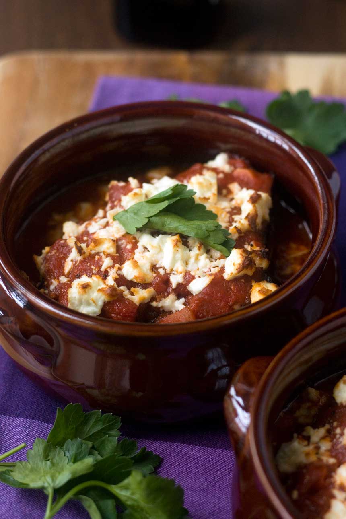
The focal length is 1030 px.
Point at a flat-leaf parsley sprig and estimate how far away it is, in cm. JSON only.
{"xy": [177, 218], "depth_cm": 40.7}
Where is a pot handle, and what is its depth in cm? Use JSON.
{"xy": [242, 399], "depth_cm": 33.8}
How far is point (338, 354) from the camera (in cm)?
36.7
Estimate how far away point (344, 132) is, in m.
0.53
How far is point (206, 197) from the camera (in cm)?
42.5
